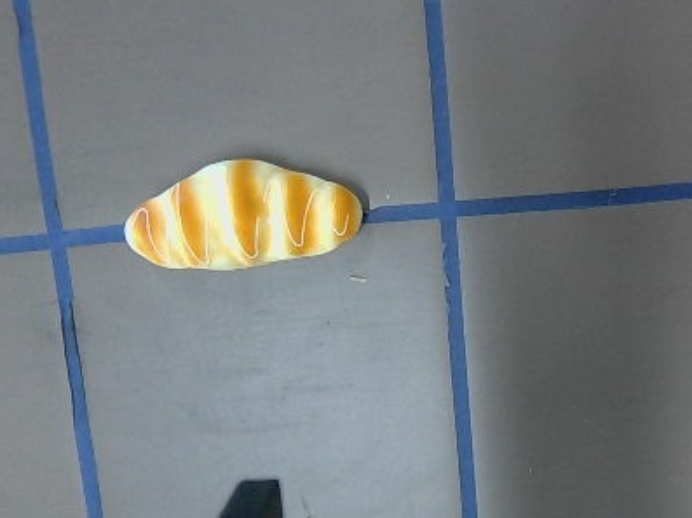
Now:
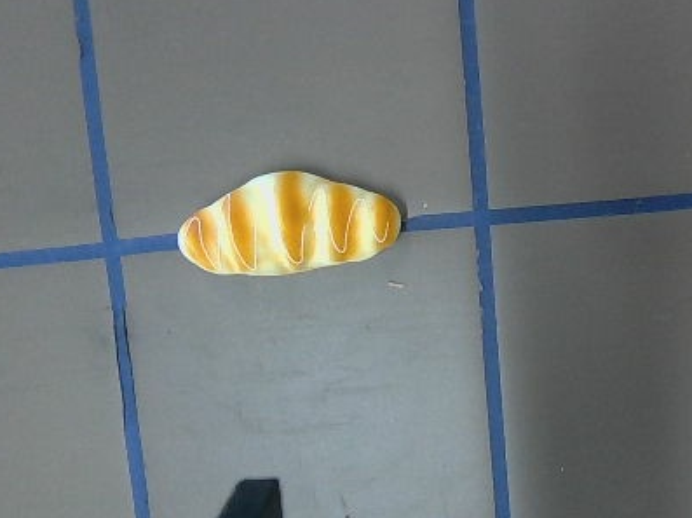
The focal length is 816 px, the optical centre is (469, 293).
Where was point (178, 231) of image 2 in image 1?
[125, 222]
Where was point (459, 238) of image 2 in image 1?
[424, 230]
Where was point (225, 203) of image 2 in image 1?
[174, 193]
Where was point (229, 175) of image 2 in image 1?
[180, 163]
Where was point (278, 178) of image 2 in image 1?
[230, 167]
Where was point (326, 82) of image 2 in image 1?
[282, 65]
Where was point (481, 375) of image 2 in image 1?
[448, 373]
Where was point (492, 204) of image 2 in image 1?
[458, 195]
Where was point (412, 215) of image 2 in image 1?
[374, 206]
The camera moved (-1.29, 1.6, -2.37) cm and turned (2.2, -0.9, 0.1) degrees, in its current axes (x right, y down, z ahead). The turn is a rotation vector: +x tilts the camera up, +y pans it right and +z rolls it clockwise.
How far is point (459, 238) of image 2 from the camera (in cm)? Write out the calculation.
In image 1: (424, 230)
Lens distortion: small
Without the rotation = (424, 230) rotated by (-2.2, 0.9, -0.1) degrees = (437, 262)
Disparity in y = 262 - 238 = 24 px
Pixels from centre = 262 - 293 = -31 px
Depth = (focal length · move down - pixels from centre · move ahead) / disparity = (816 · 1.6 - (-31) · (-2.37)) / 24 = (1305.6 - 73.47) / 24 = 1232.13 / 24 = 51.3 cm
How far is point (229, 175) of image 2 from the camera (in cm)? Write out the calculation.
In image 1: (180, 163)
Lens distortion: small
Without the rotation = (180, 163) rotated by (-2.2, 0.9, -0.1) degrees = (196, 196)
Disparity in x = 196 - 229 = -33 px
Pixels from centre = 196 - 469 = -273 px
Depth = (focal length · move right - pixels from centre · move ahead) / disparity = (816 · (-1.29) - (-273) · (-2.37)) / (-33) = (-1052.64 - 647.01) / (-33) = -1699.65 / (-33) = 51.5 cm
